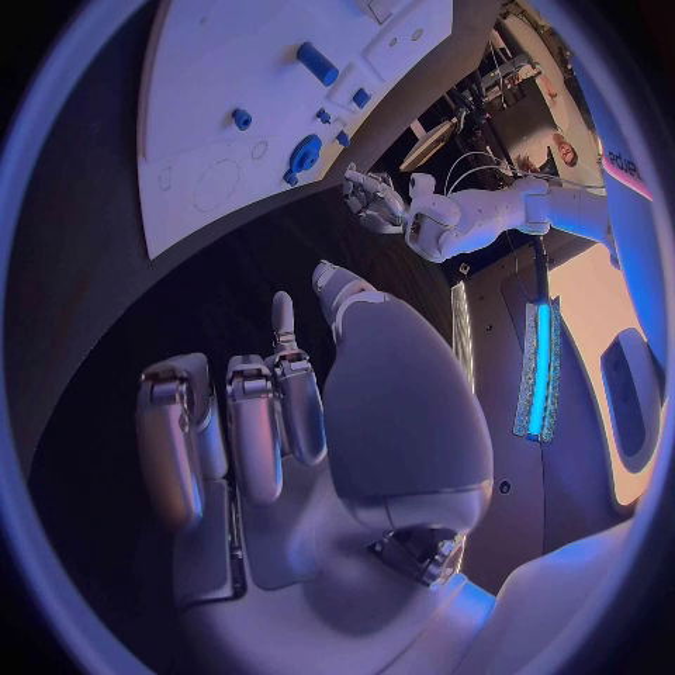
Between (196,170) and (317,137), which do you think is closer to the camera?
(196,170)

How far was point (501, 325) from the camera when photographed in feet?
5.169

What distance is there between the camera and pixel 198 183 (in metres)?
0.145

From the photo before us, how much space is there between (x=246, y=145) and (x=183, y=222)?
0.101 meters

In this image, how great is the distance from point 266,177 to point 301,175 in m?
0.108

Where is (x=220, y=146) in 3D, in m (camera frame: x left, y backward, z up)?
(0.110, -0.131, 0.150)

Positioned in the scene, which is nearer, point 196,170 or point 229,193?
point 196,170

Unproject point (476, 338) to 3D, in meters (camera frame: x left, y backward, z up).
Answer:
(-1.614, -1.775, -0.008)

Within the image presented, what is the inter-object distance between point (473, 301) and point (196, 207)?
2879mm

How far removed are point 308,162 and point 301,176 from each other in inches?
2.86

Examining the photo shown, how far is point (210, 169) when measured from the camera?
0.143 metres

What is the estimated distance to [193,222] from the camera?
18.1cm

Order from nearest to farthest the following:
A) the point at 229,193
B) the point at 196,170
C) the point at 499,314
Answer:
the point at 196,170 → the point at 229,193 → the point at 499,314

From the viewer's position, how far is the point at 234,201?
0.723 feet

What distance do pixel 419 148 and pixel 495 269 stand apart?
6.503 feet

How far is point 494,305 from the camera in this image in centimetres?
180.0

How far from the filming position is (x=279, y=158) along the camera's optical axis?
0.729ft

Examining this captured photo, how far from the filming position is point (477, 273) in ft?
7.774

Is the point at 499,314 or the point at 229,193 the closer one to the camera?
the point at 229,193

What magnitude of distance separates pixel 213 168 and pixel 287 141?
11.3cm

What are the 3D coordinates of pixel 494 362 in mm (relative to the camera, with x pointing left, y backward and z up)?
(-1558, -1429, -191)

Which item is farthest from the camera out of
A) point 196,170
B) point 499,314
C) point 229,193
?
point 499,314

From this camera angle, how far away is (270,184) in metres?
0.263
